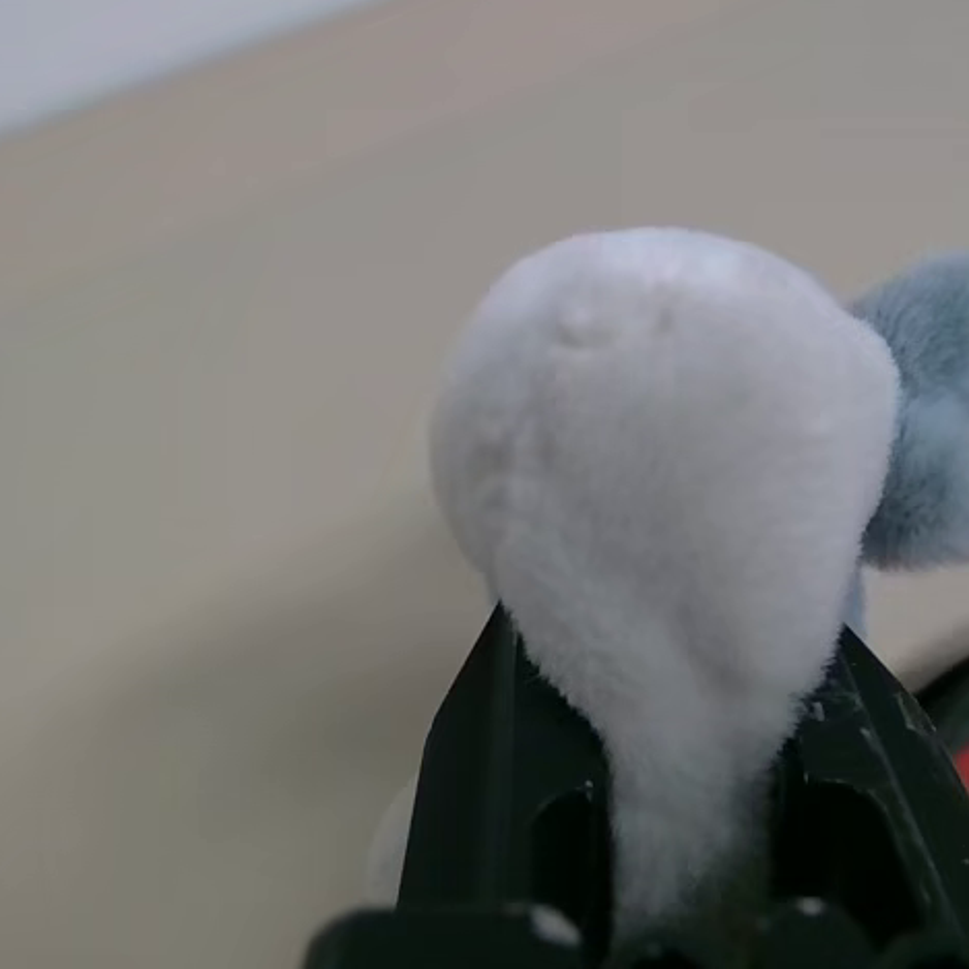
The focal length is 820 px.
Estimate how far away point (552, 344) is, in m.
0.064
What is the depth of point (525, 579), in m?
0.064
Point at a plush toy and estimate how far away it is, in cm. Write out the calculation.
Location: (676, 441)
Edges: (691, 924), (748, 247)
Size in the image = sqrt((748 - 691)^2 + (924 - 247)^2) = 679 px
Actual size: about 5.6 cm
Depth = focal length * actual size / size in the image = 820 * 5.6 / 679 = 6.8 cm
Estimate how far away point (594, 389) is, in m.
0.063
